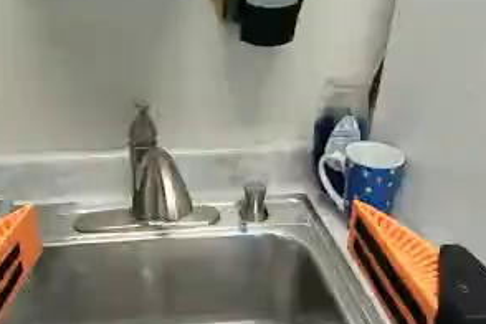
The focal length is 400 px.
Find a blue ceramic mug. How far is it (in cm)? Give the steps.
Position in the image: (371, 164)
Opposite edges: (321, 179), (402, 175)
Apparent size = √((402 - 321)² + (179 - 175)²) = 81 px
Physical size ≈ 13.8 cm
Depth = focal length × physical size / apparent size = 400 × 13.8 / 81 = 68.1 cm
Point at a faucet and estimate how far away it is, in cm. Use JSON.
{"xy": [162, 199], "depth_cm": 46.9}
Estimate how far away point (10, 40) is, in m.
0.67
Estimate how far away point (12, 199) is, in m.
0.76
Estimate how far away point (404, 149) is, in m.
0.64
